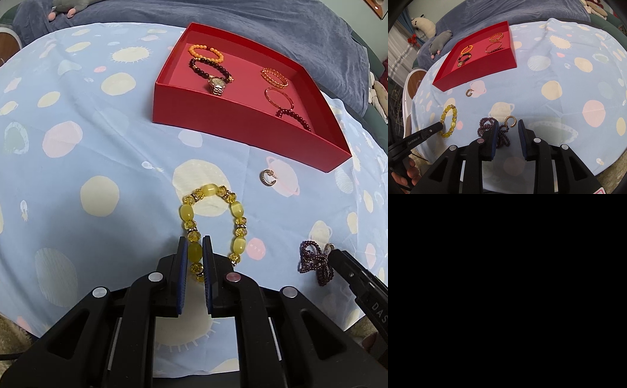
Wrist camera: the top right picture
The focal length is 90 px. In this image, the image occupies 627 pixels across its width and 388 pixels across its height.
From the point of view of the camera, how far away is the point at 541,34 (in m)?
0.22

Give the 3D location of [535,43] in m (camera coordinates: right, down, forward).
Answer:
(0.072, -0.150, 0.203)

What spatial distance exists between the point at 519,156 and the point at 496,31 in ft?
1.30

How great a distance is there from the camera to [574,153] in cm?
5.5

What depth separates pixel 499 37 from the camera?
0.865 feet

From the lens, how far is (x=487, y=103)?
0.16 m

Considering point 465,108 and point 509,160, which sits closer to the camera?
point 509,160

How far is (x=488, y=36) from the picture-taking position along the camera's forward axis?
0.998 feet

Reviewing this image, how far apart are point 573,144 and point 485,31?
0.42 m

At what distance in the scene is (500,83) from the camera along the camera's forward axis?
174mm

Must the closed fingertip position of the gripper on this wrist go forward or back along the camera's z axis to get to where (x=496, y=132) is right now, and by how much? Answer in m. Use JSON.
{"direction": "back", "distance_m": 0.025}

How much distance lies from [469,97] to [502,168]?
153mm

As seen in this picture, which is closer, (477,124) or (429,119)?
(477,124)

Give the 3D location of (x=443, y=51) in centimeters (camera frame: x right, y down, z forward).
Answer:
(-77.1, -58.9, 78.4)

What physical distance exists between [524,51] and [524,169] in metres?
0.24

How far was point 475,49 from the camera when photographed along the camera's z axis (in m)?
0.29

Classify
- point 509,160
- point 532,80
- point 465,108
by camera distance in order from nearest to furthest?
point 509,160
point 532,80
point 465,108

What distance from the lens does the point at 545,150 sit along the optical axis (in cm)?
6.4

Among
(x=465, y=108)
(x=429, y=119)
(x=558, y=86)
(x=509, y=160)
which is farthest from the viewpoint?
(x=429, y=119)

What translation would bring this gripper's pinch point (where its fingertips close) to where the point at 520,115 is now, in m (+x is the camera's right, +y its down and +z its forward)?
(0.017, -0.014, 0.006)

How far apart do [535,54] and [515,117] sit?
0.469 feet

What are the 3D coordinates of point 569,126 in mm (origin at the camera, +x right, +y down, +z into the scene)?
(83, 35, 103)

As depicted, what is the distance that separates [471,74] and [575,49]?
0.849ft

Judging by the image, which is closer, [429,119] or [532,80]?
[532,80]

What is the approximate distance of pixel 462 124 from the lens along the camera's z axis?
162mm

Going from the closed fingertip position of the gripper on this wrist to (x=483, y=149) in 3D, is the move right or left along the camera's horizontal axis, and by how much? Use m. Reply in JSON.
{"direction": "left", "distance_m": 0.022}

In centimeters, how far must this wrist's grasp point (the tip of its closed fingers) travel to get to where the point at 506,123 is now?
0.7
